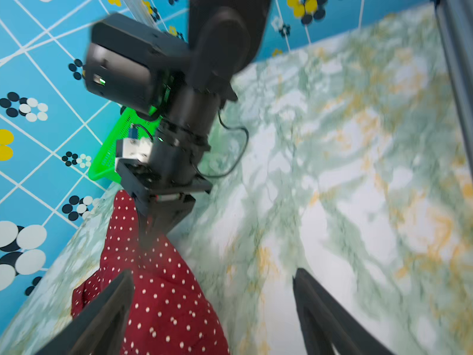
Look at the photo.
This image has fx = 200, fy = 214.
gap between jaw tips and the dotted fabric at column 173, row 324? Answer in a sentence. The distance separating the dotted fabric from the fingertips is 0.141 metres.
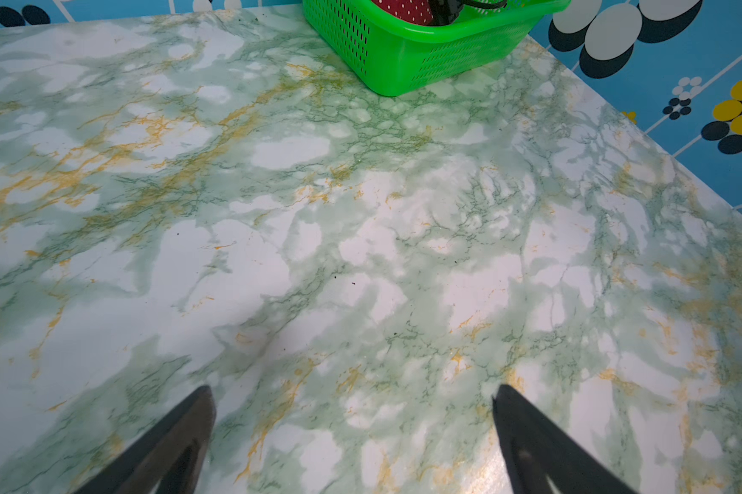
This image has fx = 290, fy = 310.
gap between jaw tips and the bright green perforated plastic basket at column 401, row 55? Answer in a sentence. The distance separating the bright green perforated plastic basket from the fingertips is 0.326 metres.
